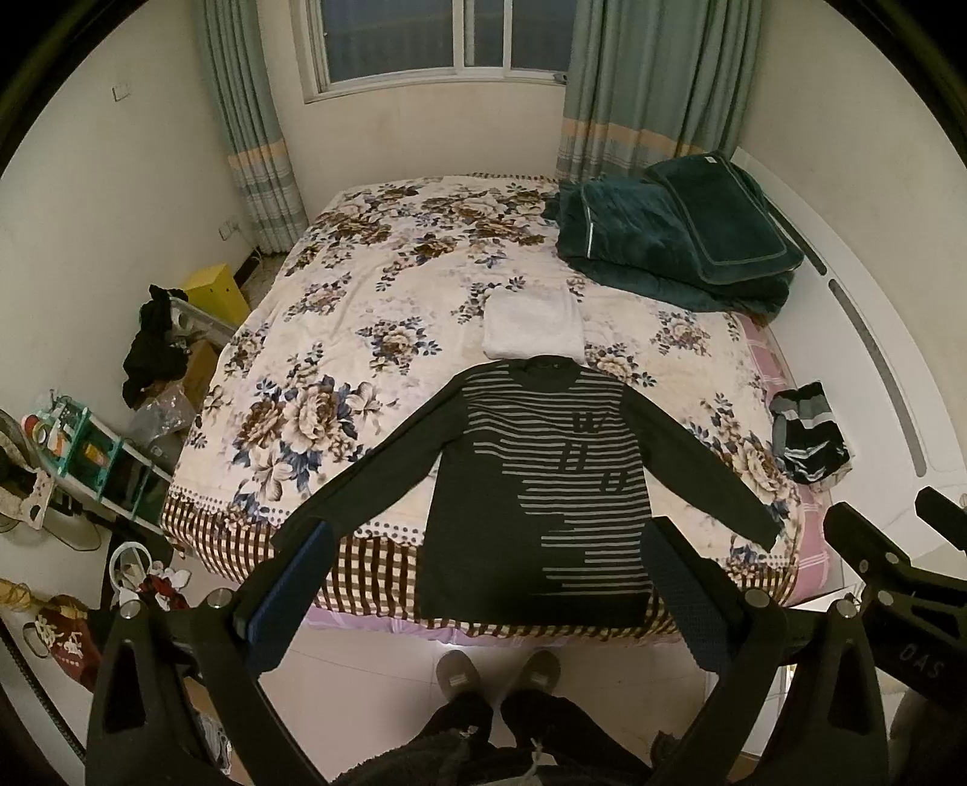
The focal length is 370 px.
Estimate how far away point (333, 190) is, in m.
1.670
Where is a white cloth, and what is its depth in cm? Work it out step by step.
Location: (529, 323)
Edge pixels: (483, 325), (582, 325)
Size in pixels = 582 - 483 = 99 px
Physical size: about 25.5 cm
Distance from the camera = focal length * physical size / size in pixels = 370 * 25.5 / 99 = 95.3 cm
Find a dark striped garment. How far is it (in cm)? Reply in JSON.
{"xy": [538, 511], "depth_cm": 67.0}
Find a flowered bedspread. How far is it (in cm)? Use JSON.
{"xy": [370, 315], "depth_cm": 98.9}
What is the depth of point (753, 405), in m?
0.824
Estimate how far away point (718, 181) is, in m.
0.933
